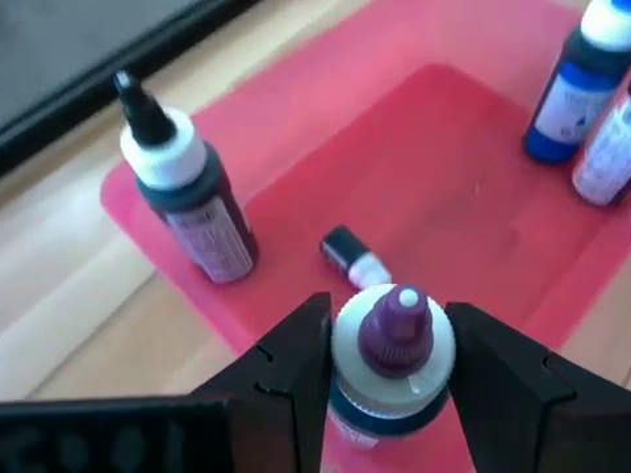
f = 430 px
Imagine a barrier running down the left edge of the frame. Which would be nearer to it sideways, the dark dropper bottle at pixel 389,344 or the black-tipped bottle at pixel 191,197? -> The black-tipped bottle
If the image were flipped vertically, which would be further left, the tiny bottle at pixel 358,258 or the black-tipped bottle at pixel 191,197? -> The black-tipped bottle
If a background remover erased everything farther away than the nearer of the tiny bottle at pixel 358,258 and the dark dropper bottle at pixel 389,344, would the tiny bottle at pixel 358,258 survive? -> No
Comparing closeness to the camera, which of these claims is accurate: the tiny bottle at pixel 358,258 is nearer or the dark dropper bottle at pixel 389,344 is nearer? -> The dark dropper bottle is nearer
